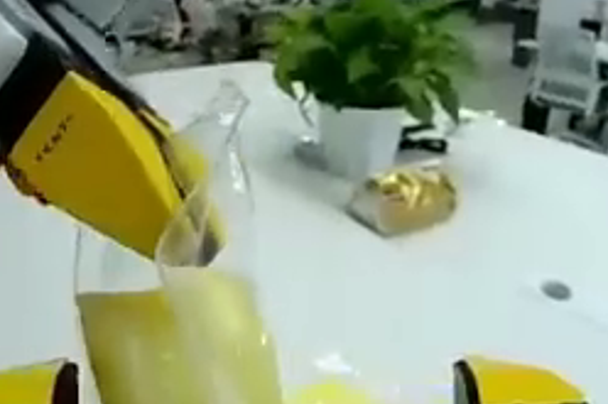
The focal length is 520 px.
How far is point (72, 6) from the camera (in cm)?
19.4
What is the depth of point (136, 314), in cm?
11.3
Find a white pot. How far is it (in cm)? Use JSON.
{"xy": [356, 138], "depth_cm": 85.5}
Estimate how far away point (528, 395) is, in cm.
8.2
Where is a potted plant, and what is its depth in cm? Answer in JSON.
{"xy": [378, 57], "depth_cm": 80.0}
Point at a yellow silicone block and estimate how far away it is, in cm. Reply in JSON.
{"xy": [155, 395], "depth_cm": 10.6}
